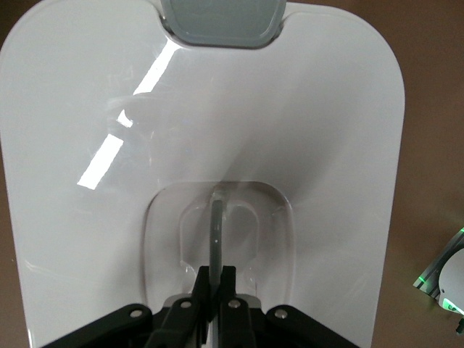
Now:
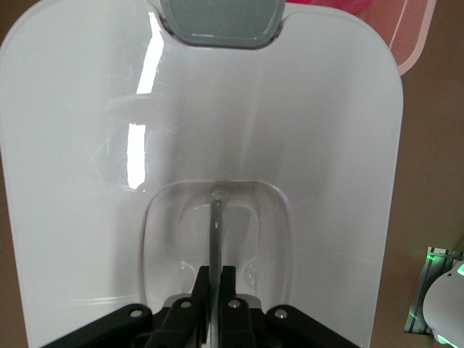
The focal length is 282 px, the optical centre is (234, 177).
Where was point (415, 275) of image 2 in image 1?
[448, 236]
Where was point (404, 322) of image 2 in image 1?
[417, 277]
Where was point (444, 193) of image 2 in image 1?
out of view
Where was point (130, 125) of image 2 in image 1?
moved
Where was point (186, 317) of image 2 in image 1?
on the gripper
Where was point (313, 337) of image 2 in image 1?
on the gripper
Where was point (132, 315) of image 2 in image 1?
on the gripper
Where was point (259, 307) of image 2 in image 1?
on the gripper
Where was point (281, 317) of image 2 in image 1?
on the gripper
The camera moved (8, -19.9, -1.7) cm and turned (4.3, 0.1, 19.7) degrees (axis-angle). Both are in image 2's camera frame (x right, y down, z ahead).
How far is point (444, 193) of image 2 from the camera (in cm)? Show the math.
Match in image 1: out of view, so can't triangulate
Depth ≈ 56.1 cm
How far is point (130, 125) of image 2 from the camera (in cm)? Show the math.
Match in image 1: it moved, so can't triangulate
Depth ≈ 15.8 cm
